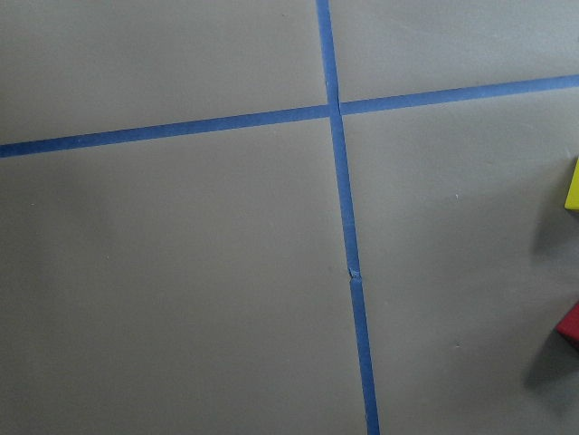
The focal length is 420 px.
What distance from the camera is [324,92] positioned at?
0.335 meters

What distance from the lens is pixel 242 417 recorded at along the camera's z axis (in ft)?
1.126

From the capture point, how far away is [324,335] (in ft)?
1.123

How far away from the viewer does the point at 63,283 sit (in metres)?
0.335

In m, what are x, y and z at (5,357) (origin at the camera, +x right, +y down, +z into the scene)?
(-0.228, 0.110, 0.336)

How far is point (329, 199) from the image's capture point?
33.8cm

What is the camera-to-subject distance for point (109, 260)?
335 mm

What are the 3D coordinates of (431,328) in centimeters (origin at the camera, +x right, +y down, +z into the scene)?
(11.6, 8.9, 34.5)

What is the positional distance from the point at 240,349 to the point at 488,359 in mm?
205

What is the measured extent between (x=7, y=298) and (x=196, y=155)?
18.9 centimetres

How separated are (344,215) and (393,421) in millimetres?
175

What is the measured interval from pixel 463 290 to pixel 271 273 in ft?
0.516

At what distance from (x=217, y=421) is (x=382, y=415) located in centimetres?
13.5

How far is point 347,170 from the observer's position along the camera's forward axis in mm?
338

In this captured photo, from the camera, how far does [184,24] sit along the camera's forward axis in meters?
0.329

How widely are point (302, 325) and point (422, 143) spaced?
17.6 centimetres

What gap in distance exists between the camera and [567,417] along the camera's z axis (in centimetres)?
35.0

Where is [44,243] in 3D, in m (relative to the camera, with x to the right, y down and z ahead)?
(-0.195, 0.018, 0.333)
